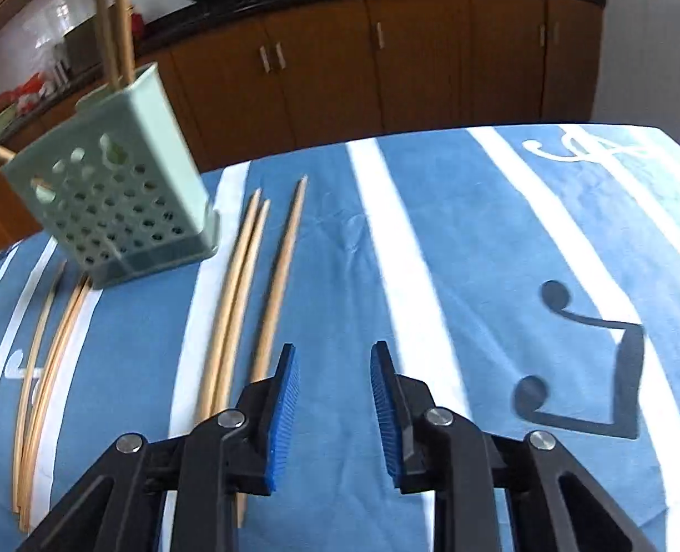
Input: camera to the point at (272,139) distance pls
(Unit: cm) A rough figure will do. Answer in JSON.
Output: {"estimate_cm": 133}
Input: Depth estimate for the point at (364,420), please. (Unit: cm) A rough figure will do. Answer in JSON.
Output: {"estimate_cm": 15}
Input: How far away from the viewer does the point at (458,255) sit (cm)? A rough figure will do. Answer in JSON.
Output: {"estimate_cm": 21}
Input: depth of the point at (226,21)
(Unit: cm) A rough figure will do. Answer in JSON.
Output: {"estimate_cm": 92}
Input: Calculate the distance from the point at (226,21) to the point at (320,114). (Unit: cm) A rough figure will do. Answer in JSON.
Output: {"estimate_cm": 54}
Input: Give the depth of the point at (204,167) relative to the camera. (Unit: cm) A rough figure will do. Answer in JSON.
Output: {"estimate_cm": 138}
